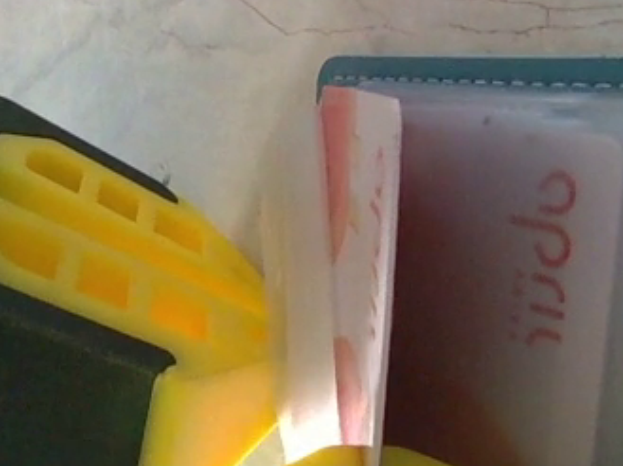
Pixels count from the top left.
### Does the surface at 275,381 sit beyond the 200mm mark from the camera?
no

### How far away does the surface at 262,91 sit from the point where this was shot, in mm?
around 141mm

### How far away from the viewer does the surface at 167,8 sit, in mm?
around 164mm

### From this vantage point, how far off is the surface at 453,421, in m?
around 0.104m

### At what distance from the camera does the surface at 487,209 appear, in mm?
around 98mm

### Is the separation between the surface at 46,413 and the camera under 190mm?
yes

